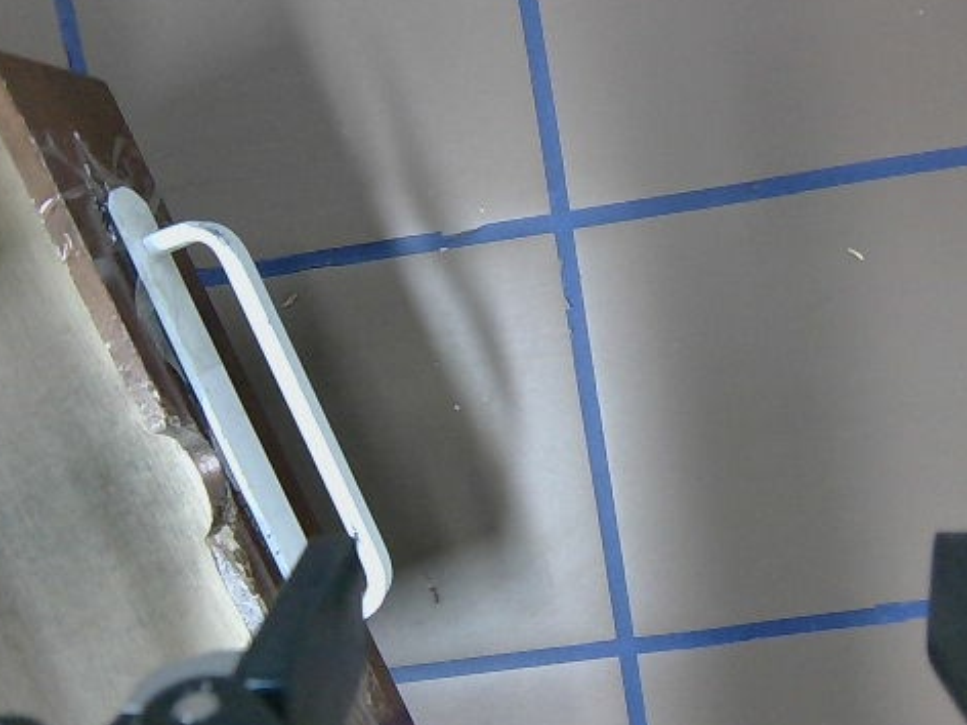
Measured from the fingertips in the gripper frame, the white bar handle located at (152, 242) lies 173 mm to the left, 28 mm up and 202 mm forward.
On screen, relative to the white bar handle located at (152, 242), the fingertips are lower.
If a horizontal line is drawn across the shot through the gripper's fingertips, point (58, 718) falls below it.
